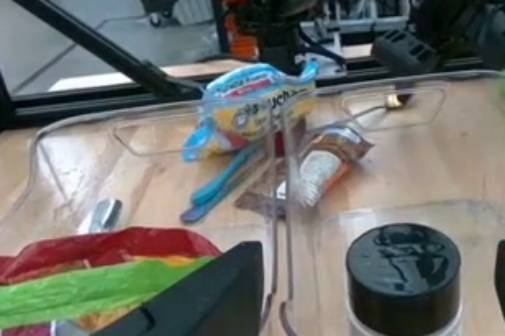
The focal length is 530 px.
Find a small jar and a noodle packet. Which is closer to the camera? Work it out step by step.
Small jar: pixel (402, 258), depth ~ 20.6 cm
Noodle packet: pixel (250, 92), depth ~ 50.2 cm
Depths: 20.6 < 50.2
Closer: small jar
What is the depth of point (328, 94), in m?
0.660
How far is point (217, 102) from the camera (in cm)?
48.9
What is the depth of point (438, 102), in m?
0.613
